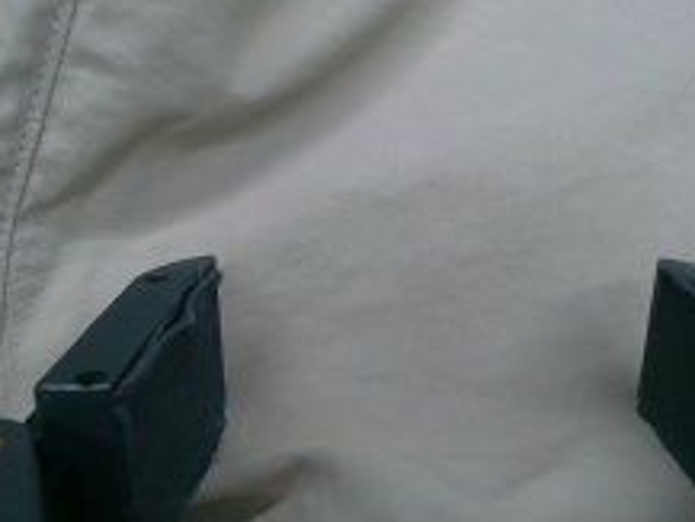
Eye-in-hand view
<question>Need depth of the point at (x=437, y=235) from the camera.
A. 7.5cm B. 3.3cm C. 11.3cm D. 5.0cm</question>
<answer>C.</answer>
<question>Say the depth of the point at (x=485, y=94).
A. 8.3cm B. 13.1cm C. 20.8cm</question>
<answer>B.</answer>
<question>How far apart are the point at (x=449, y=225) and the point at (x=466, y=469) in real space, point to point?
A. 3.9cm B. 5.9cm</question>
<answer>A.</answer>
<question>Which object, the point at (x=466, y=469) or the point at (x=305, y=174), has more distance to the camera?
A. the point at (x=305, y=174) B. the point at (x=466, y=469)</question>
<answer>A.</answer>
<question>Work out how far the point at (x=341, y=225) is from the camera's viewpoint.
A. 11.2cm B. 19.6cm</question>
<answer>A.</answer>
